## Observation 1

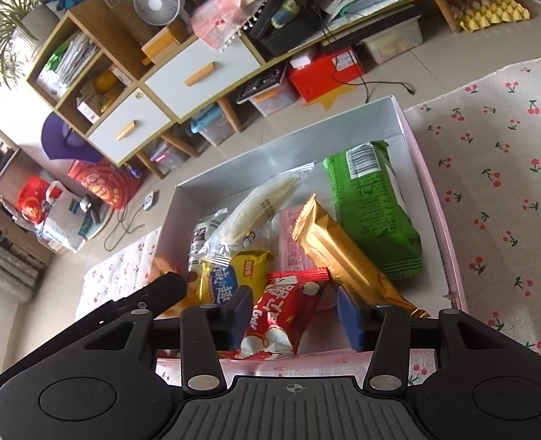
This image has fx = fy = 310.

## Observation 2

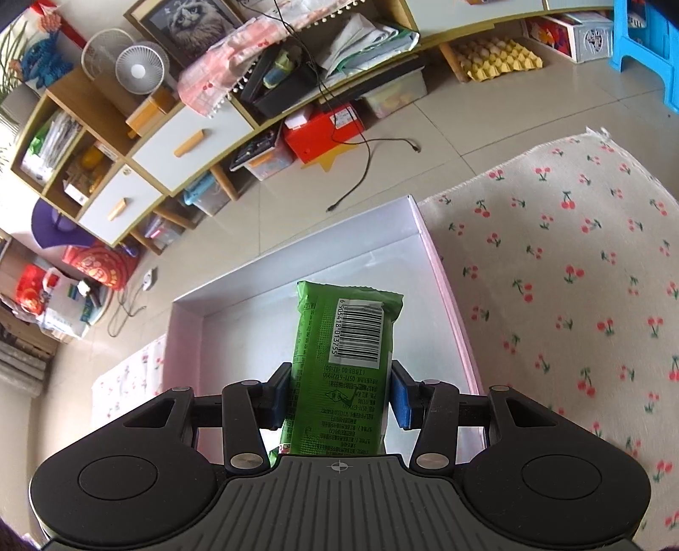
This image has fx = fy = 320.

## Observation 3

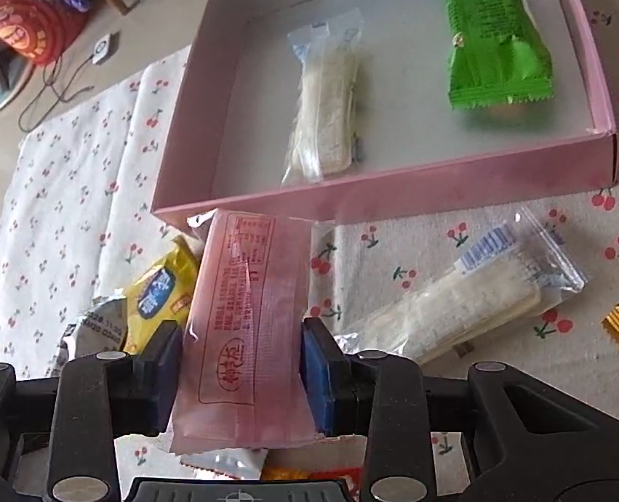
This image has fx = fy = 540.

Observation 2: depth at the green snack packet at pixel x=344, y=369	0.114 m.
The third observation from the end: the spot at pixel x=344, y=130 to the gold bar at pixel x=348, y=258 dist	0.135 m.
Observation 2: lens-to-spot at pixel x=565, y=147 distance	0.210 m.
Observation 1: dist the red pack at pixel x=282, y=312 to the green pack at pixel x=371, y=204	0.084 m.
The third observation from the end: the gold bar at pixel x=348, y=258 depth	0.170 m.
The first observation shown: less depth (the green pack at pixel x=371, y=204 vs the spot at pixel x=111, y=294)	The green pack at pixel x=371, y=204.
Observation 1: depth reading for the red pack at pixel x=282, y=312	0.166 m.
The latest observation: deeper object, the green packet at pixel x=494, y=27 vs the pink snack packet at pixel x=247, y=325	The green packet.
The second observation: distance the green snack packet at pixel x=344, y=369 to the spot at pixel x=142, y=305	1.219 m.
